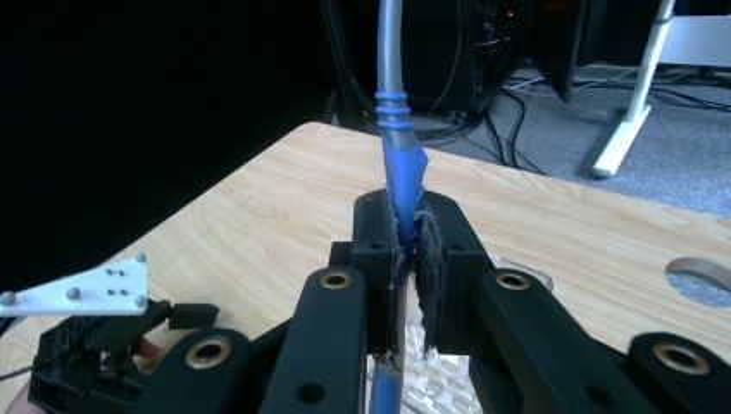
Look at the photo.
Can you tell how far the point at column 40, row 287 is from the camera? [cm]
Looks like 21.0 centimetres.
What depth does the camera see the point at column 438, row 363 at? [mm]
Close to 288 millimetres.
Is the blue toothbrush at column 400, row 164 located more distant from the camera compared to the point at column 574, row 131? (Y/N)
N
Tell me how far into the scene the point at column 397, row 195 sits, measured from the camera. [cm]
The depth is 9.9 centimetres.
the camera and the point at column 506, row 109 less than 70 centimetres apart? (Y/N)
N
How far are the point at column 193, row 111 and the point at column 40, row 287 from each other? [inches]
That's roughly 38.6 inches.
